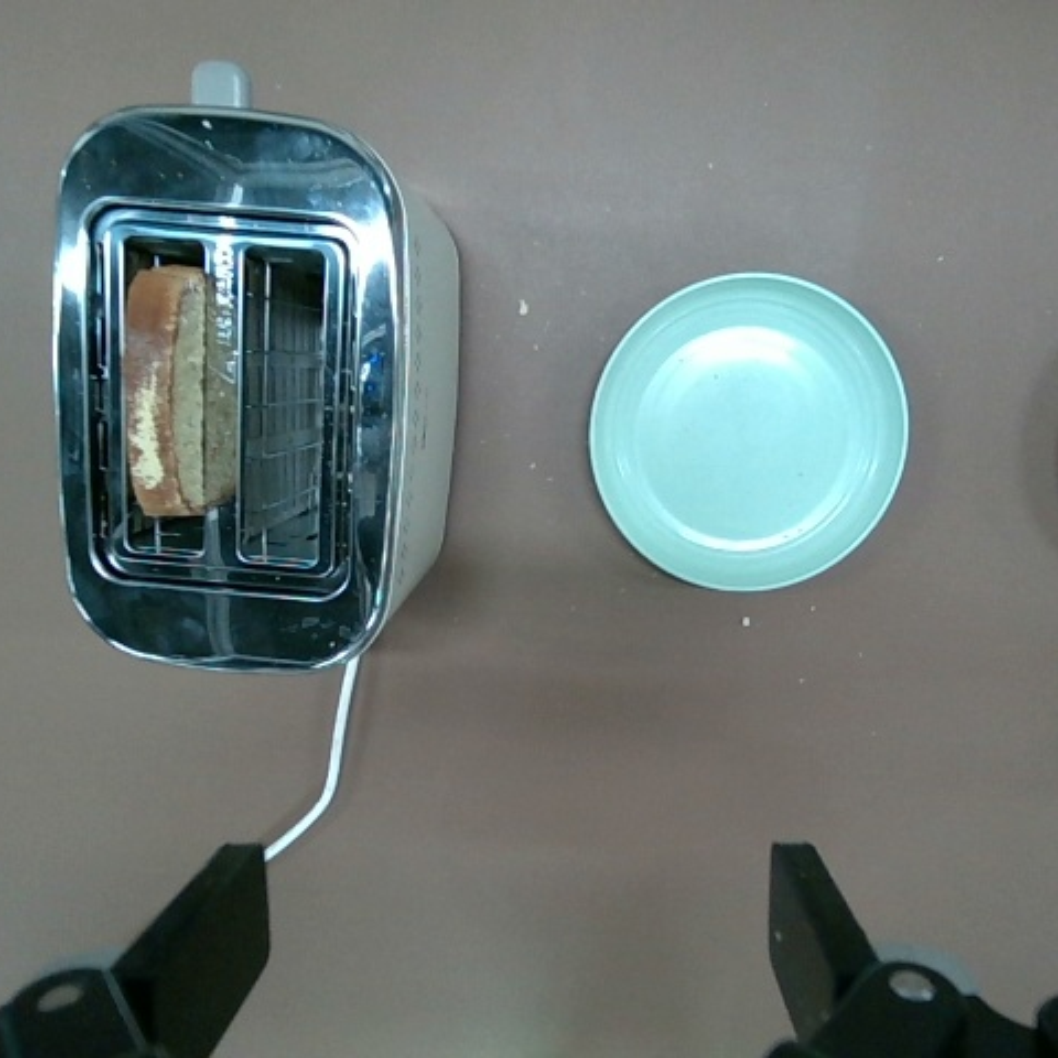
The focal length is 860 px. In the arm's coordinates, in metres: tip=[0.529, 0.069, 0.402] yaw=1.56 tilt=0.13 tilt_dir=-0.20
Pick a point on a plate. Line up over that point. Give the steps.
Plate: at (748, 430)
Where the gripper would land: (575, 497)
Offset right in the picture: about 0.112 m
Offset up in the picture: about 0.043 m
Picture right, in the arm's axes = (cos(yaw), sin(yaw)) = (cos(1.56), sin(1.56)) = (0.011, 1.000)
Picture up, in the arm's axes = (-sin(yaw), cos(yaw)) = (-1.000, 0.011)
Move = offset right * picture right + offset up * picture up = 0.112 * (0.011, 1.000) + 0.043 * (-1.000, 0.011) = (-0.042, 0.112) m
New position = tip + move = (0.529, 0.069) + (-0.042, 0.112) = (0.487, 0.181) m
Length of the move = sqrt((-0.042)^2 + 0.112^2) = 0.120 m
Lined up before the move (within 0.02 m)? 0.120 >= 0.02, so no
